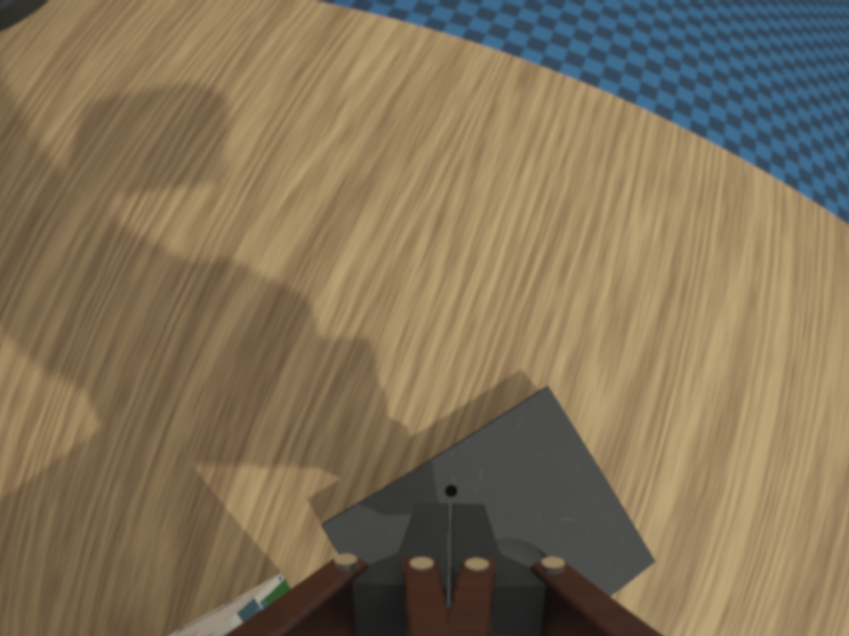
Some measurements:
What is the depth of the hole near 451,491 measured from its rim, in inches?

0.2

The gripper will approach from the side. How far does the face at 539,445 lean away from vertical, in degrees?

90

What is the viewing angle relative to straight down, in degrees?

16

